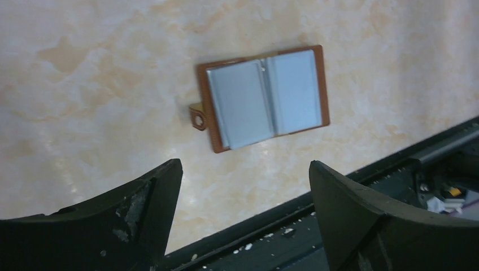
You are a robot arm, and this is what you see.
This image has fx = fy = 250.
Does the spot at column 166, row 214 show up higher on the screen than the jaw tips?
No.
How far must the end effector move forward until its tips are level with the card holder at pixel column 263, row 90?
Around 14.7 centimeters.
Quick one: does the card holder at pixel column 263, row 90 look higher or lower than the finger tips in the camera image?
Higher.
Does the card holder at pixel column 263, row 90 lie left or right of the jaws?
Right.
